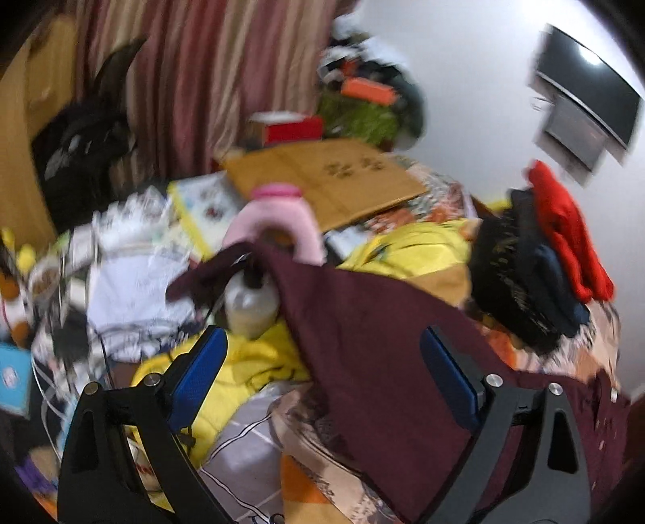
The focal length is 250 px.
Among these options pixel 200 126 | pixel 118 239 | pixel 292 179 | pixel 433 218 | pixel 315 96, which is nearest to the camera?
pixel 118 239

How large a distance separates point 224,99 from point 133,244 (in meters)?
1.002

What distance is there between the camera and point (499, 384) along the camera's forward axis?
0.062 meters

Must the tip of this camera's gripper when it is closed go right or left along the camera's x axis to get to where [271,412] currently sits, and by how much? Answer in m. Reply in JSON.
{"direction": "left", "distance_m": 0.050}

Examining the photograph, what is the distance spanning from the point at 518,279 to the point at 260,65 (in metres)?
1.451

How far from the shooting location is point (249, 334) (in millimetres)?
285

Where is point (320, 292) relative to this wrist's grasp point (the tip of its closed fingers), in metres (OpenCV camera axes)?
(-0.003, -0.003, 0.127)

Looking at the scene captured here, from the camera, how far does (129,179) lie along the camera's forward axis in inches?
39.89

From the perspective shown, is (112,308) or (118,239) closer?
(112,308)

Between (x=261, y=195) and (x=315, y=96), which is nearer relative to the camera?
(x=261, y=195)

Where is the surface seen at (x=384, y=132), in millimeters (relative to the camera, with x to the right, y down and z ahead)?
(368, -783, 1328)

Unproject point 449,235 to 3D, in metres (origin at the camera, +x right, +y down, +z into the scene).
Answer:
(0.215, -0.044, 0.385)

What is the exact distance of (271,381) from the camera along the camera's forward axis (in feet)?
0.810

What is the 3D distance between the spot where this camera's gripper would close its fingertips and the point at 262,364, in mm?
159

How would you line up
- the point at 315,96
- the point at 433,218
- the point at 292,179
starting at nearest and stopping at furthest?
1. the point at 292,179
2. the point at 433,218
3. the point at 315,96

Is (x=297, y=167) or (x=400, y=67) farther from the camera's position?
(x=400, y=67)

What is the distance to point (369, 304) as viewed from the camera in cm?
27.1

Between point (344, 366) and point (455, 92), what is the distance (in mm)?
1644

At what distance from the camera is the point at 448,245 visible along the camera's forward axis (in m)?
0.373

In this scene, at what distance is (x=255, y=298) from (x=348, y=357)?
0.404 ft

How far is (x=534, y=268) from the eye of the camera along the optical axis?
0.263 metres

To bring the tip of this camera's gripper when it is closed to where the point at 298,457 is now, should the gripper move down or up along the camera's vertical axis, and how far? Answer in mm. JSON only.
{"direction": "down", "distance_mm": 142}

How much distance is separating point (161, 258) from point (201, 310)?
0.569ft

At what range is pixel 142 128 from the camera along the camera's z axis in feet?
2.861

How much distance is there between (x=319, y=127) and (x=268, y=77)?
0.627m

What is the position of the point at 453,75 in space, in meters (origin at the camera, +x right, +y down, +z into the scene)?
(0.800, -1.144, 1.052)

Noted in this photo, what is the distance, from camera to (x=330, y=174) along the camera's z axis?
0.591m
